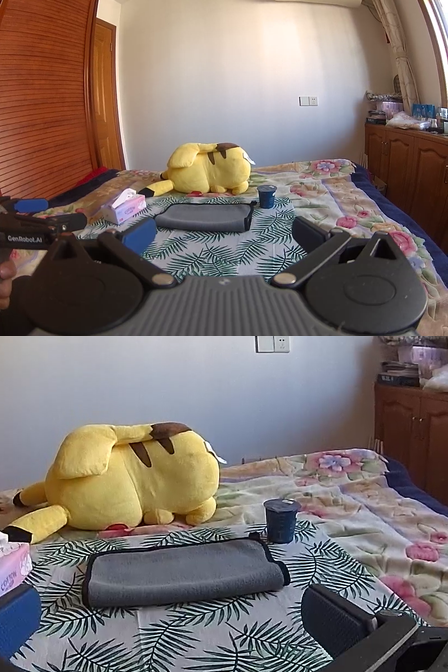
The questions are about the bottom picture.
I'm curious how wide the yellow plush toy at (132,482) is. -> around 22.0 centimeters
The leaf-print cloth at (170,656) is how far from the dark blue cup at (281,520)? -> around 34.7 centimeters
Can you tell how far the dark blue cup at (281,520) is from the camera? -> around 68.4 centimeters
